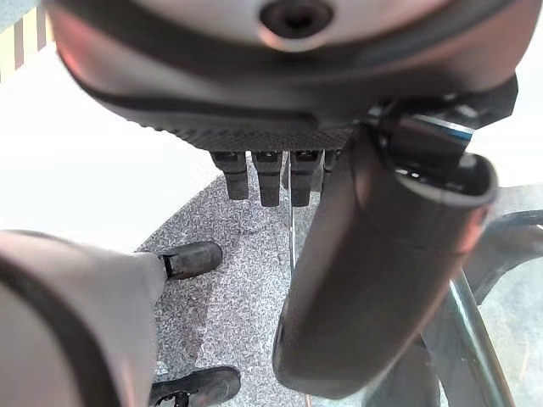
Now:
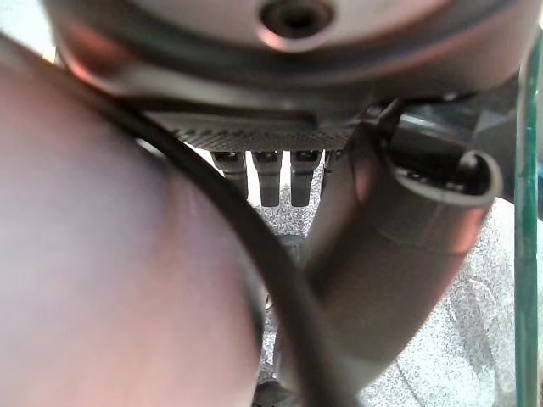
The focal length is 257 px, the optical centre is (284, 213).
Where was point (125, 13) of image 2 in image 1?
on the gripper
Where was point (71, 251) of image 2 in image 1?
out of view
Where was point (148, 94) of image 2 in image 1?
on the gripper
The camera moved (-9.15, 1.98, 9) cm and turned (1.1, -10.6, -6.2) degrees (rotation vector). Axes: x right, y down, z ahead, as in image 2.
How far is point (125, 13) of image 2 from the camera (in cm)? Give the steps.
Same point in image 1: it moves with the camera, so can't triangulate
Depth by eye ≈ 4.6 cm
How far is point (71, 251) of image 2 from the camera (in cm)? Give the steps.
Same point in image 1: out of view, so can't triangulate
Depth by eye ≈ 5.0 cm
